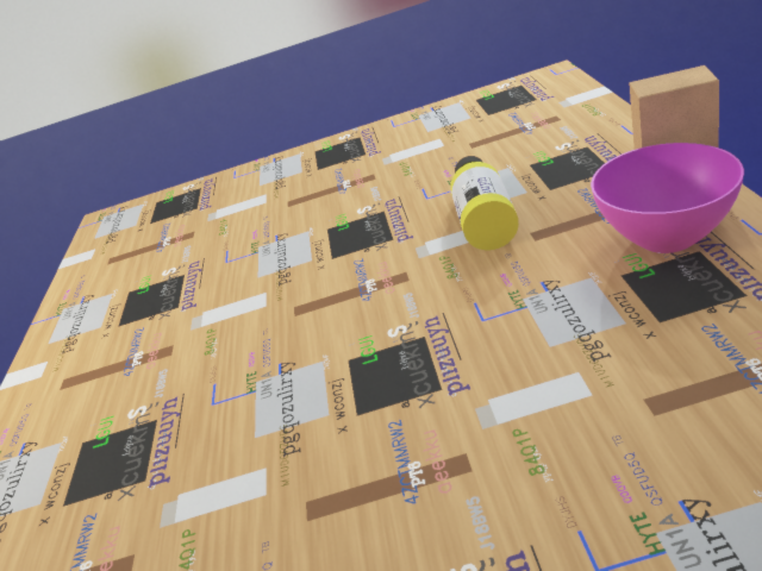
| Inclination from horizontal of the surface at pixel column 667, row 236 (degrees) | 63 |
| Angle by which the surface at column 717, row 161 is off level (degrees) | 78 |
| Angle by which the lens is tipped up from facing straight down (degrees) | 57 |
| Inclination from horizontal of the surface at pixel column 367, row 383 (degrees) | 0 |
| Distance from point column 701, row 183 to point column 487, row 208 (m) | 0.168 |
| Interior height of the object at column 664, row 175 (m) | 0.052 |
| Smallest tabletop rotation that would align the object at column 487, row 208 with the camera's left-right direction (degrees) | 87 |
